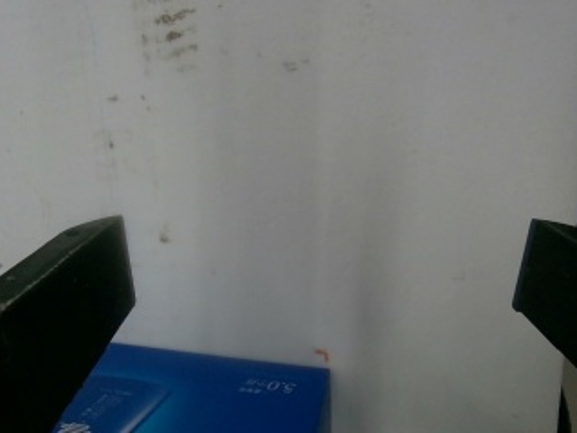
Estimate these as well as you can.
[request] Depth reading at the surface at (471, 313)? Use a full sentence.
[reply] The picture puts the surface at (471, 313) at a depth of 23.8 cm.
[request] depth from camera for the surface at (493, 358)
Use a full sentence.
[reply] The distance from the camera to the surface at (493, 358) is 24.0 cm.
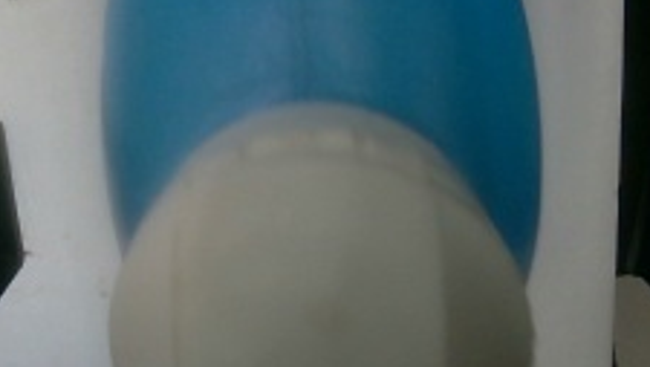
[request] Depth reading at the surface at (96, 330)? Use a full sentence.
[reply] The picture puts the surface at (96, 330) at a depth of 28.9 cm.
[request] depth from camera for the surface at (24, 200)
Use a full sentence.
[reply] The distance from the camera to the surface at (24, 200) is 26.8 cm.
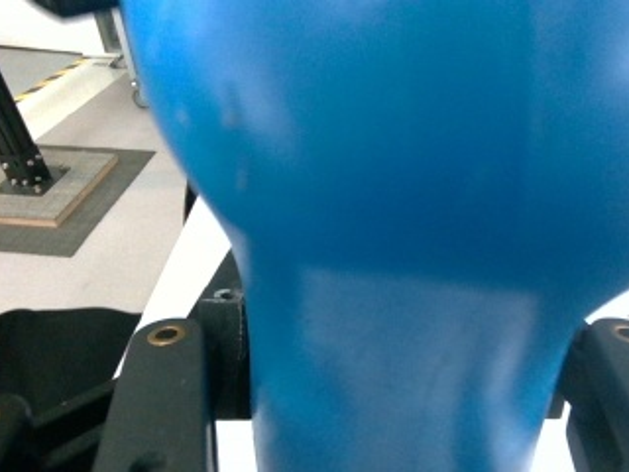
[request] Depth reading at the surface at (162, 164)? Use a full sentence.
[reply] The picture puts the surface at (162, 164) at a depth of 151.1 cm.
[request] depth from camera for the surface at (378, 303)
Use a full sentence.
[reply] The distance from the camera to the surface at (378, 303) is 5.6 cm.
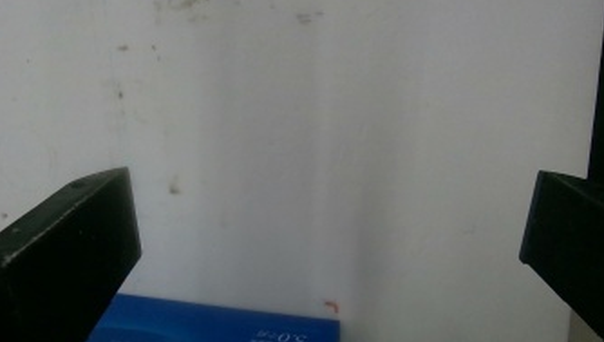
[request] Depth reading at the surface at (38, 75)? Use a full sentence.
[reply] The picture puts the surface at (38, 75) at a depth of 27.6 cm.
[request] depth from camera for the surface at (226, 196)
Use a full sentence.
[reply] The distance from the camera to the surface at (226, 196) is 26.6 cm.
